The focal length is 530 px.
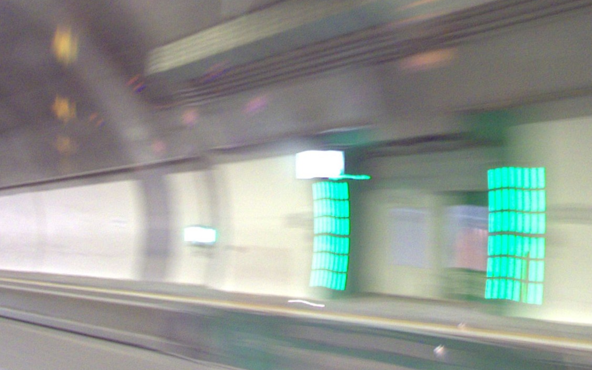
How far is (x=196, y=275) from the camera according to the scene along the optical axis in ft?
44.5

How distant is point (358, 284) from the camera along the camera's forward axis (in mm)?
10909

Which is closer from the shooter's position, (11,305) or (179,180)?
(11,305)

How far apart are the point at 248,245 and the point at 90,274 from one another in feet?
23.9

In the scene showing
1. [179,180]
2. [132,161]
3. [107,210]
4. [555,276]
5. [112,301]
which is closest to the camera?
[555,276]

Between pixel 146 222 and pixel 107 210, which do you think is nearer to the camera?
pixel 146 222

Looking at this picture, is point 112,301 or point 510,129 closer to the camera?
point 510,129

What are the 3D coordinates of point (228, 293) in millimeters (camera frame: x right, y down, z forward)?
(-1521, 2372, 11584)

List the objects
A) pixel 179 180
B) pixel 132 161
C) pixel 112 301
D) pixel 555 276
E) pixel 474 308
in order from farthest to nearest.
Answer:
pixel 132 161, pixel 179 180, pixel 112 301, pixel 474 308, pixel 555 276

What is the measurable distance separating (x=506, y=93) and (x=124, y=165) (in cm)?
1074

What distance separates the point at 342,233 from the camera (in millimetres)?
10631

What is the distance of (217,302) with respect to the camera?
1048 centimetres

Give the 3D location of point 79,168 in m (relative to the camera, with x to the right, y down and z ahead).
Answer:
(-7.03, -0.53, 16.64)

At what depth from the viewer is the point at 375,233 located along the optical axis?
11.4m

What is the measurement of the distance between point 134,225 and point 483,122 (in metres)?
10.5

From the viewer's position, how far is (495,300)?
9.90m

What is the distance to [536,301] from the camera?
829 cm

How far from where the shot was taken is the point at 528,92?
8.41 meters

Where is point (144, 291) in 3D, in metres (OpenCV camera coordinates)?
(-3.74, 2.53, 12.53)

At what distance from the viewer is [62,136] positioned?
16254mm

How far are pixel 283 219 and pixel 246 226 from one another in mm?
1121

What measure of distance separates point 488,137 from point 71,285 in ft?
37.8

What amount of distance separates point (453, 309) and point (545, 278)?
59.5 inches
